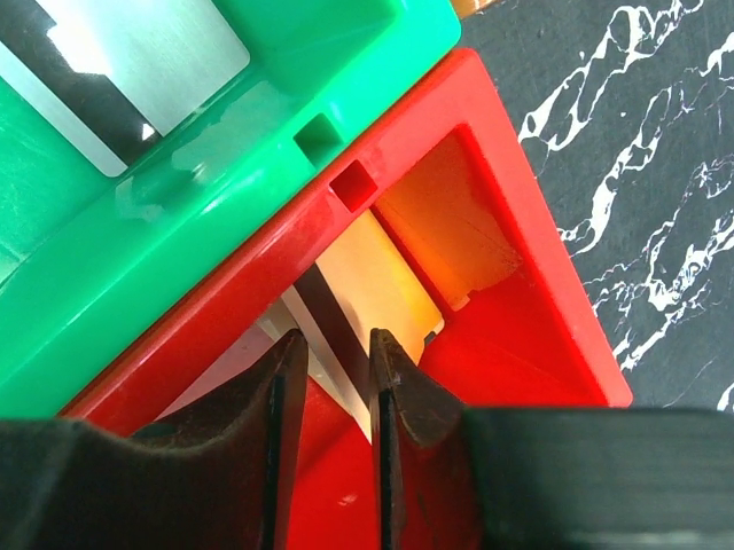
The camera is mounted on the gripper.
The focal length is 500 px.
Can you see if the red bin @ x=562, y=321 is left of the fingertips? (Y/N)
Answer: N.
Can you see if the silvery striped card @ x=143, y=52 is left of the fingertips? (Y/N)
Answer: Y.
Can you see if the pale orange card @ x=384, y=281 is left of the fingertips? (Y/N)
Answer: N.
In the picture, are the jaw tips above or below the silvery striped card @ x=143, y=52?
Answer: Below.
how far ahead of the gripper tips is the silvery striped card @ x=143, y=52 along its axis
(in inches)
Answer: 1.9 in.
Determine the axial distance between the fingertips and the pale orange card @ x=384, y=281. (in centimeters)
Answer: 3.6 cm.
